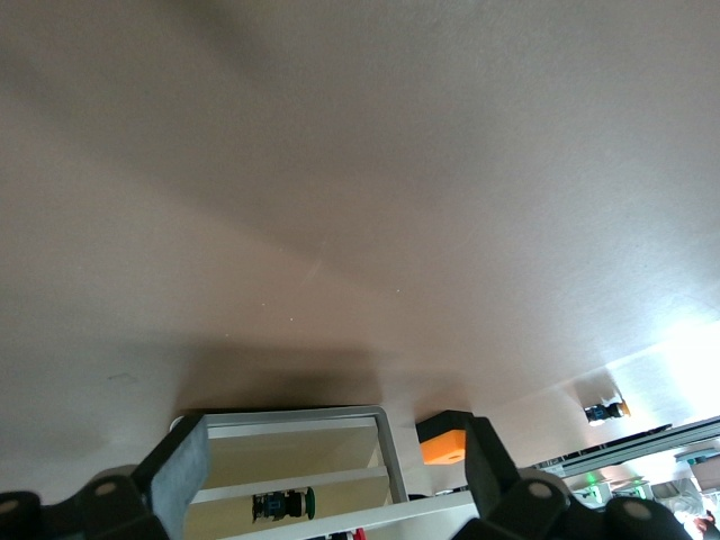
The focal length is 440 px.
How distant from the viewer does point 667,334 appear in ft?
1.970

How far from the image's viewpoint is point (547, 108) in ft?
0.805

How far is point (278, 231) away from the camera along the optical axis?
0.288 metres

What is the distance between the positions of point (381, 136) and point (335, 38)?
0.199 ft

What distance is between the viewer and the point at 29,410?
0.435 meters

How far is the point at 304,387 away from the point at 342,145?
34.9cm

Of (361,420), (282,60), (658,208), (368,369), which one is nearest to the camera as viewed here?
(282,60)

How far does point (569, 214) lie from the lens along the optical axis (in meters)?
0.332

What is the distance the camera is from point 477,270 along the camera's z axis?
14.70 inches

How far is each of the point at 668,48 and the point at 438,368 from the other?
0.401 m

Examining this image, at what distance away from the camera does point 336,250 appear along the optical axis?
317 millimetres

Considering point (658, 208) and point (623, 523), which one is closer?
point (623, 523)

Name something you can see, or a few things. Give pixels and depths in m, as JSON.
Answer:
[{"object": "green-capped button", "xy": [282, 505], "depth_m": 0.548}]

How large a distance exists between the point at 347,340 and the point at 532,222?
0.207m

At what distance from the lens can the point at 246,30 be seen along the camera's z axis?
18.4cm

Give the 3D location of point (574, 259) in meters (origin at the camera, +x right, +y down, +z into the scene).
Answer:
(0.188, -0.014, 0.388)

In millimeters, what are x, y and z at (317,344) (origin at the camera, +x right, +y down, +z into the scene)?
(-45, 69, 433)

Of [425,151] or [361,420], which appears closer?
[425,151]
